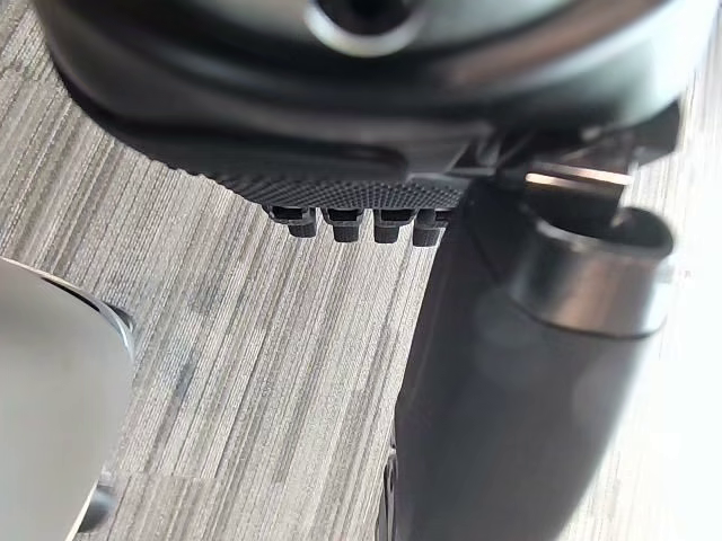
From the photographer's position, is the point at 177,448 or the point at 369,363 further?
the point at 369,363

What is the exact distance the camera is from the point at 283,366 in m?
0.615

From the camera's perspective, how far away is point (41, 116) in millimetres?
464

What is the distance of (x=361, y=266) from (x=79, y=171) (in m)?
0.464

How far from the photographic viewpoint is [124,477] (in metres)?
0.507

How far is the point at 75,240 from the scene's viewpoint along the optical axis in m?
0.482

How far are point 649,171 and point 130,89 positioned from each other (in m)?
1.576

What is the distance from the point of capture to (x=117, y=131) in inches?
1.89

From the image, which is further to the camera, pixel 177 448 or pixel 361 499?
pixel 361 499

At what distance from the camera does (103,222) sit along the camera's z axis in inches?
19.53

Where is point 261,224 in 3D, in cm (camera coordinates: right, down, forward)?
(-20.1, -11.3, 59.4)

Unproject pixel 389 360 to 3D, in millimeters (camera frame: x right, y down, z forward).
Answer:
(31, 152, 713)

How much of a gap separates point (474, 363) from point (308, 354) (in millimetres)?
615

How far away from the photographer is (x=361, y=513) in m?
0.687

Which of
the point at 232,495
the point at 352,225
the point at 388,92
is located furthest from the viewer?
the point at 232,495

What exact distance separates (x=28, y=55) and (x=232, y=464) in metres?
0.690

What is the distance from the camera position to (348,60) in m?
0.037

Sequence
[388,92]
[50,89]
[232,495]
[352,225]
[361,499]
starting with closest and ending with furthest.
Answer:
[388,92] < [352,225] < [50,89] < [232,495] < [361,499]

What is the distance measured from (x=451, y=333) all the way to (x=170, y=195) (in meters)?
0.608

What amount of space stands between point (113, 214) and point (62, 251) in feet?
0.274

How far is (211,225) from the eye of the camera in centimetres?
55.9

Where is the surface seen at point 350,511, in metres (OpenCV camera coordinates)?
(-0.050, 0.447, 0.676)

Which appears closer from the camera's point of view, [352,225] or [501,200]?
[501,200]
